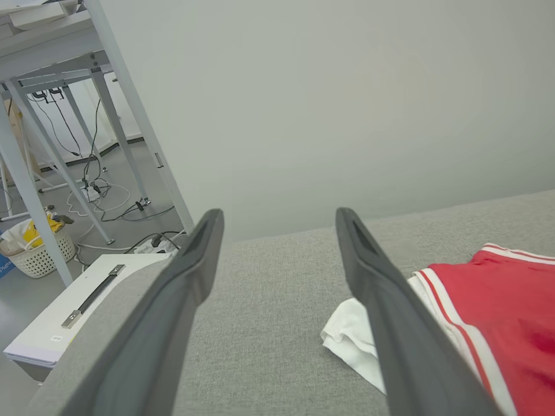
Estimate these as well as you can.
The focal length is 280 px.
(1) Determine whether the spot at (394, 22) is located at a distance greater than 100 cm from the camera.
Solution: no
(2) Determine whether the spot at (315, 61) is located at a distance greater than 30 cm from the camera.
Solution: yes
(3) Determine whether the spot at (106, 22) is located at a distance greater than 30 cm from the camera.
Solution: yes
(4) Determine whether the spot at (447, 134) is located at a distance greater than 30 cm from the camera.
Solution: yes
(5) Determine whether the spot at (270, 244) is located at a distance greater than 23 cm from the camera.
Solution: yes
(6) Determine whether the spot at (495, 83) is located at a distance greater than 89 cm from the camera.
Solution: no
